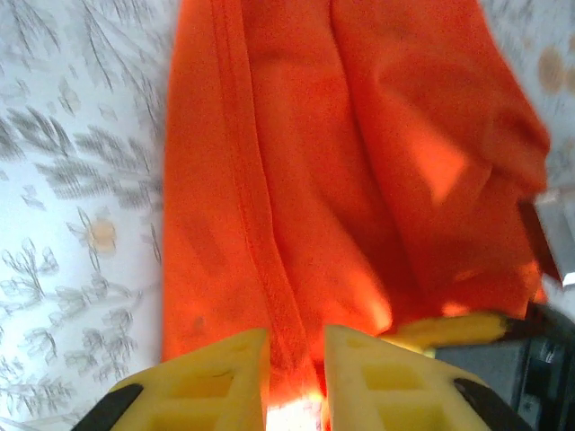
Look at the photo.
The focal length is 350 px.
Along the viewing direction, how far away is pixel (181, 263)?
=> 18.1 centimeters
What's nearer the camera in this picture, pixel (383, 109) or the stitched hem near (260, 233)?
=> the stitched hem near (260, 233)
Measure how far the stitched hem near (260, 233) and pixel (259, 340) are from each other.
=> 10.2 centimeters
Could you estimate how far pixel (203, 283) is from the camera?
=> 18.1 centimeters
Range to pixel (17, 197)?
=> 16.4 centimeters
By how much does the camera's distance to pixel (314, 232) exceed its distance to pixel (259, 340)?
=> 11.1 centimeters
